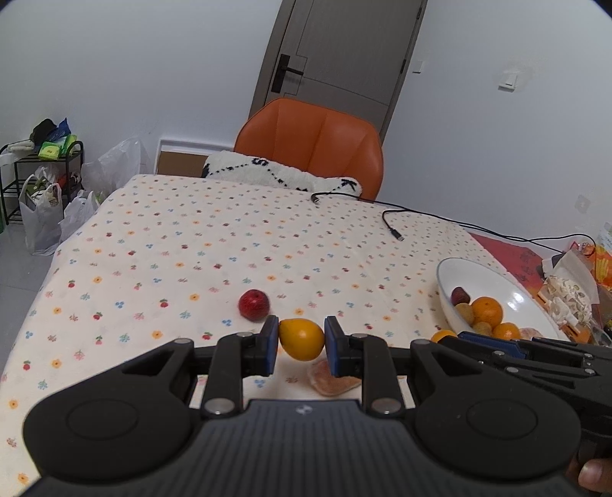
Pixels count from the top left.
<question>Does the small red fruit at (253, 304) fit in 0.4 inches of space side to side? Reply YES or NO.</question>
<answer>NO</answer>
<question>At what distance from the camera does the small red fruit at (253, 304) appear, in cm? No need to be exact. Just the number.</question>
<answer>22</answer>
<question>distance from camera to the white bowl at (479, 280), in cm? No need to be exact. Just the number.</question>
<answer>35</answer>
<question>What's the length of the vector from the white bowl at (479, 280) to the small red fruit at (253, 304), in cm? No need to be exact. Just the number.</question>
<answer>32</answer>
